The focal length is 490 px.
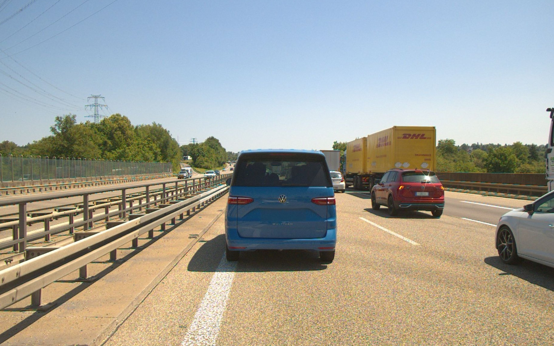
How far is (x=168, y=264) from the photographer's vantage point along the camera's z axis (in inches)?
301

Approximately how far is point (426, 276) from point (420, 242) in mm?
3570

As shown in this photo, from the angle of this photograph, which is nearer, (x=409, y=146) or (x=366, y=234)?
(x=366, y=234)

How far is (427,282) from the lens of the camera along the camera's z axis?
22.6 ft

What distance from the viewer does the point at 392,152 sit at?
28499 mm

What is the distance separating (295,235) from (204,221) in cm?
675

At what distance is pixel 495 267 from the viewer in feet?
26.3

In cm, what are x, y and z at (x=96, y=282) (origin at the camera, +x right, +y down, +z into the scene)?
(-237, 137, 640)

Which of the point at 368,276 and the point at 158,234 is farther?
the point at 158,234

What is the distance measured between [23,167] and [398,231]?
4637cm

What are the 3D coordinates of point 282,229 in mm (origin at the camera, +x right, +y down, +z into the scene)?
(84, 851, 7669)

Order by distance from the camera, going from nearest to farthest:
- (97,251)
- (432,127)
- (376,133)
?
1. (97,251)
2. (432,127)
3. (376,133)

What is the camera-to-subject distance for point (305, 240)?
7675 millimetres

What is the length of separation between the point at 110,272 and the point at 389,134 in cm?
2449

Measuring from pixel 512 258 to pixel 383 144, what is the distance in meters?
23.0

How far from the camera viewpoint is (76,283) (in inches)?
250

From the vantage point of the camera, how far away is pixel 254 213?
7.73m

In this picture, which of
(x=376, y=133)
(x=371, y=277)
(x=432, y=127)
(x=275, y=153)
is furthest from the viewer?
(x=376, y=133)

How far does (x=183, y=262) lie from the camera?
27.2 feet

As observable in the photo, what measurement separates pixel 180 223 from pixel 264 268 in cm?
593

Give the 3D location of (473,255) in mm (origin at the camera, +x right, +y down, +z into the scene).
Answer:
(3710, 1477, 9198)

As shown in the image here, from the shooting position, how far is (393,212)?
56.3 ft
